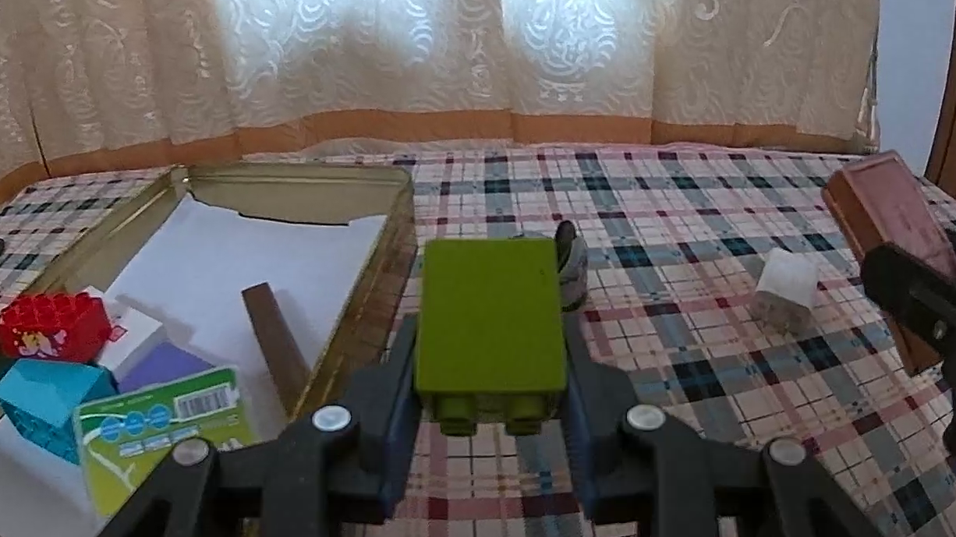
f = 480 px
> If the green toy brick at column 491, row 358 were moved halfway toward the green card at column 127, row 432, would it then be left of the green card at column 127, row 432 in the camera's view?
No
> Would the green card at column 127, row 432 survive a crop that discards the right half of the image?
Yes
